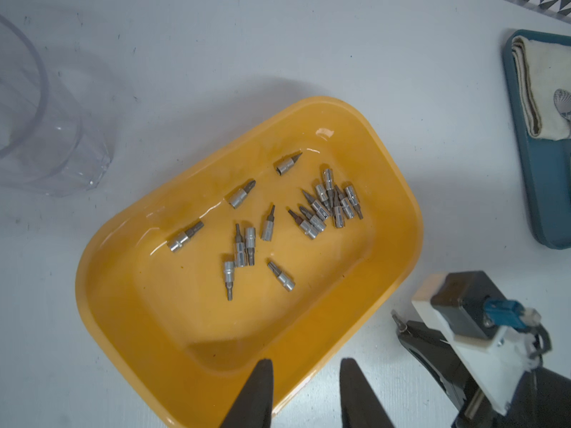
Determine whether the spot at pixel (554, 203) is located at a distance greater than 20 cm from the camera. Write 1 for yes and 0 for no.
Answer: 1
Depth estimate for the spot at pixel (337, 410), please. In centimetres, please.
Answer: 24.4 cm
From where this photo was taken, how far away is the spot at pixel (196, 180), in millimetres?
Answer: 180 mm
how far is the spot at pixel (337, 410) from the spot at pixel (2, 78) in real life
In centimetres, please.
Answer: 37.1 cm
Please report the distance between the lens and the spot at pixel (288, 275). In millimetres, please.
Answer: 245 mm
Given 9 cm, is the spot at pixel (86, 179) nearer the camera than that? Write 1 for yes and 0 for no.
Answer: 0
